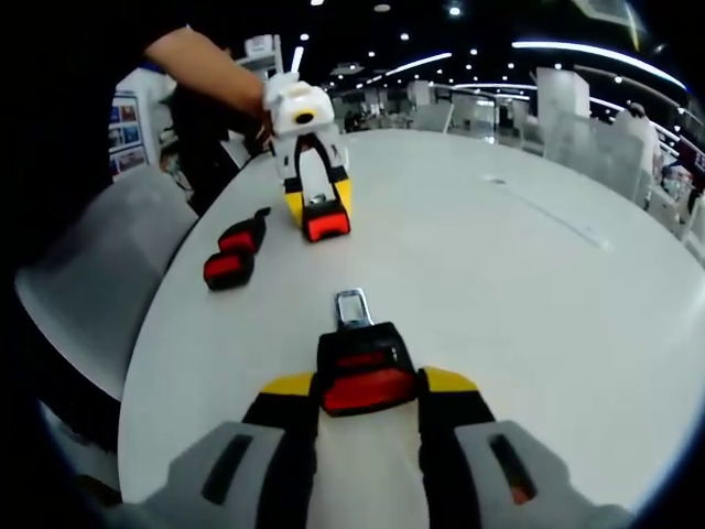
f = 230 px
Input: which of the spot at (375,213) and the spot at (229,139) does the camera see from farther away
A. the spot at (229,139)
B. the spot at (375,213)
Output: A
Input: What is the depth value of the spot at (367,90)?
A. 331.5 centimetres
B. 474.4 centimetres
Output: B
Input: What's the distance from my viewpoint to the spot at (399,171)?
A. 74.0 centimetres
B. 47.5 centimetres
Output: B
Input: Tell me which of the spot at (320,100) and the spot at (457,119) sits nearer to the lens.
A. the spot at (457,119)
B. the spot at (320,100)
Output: B
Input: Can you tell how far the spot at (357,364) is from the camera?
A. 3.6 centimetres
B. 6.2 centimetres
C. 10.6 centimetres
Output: C
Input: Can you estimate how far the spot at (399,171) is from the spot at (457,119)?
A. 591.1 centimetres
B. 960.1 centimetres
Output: A
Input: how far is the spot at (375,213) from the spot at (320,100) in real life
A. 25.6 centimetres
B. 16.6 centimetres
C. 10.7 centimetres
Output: B
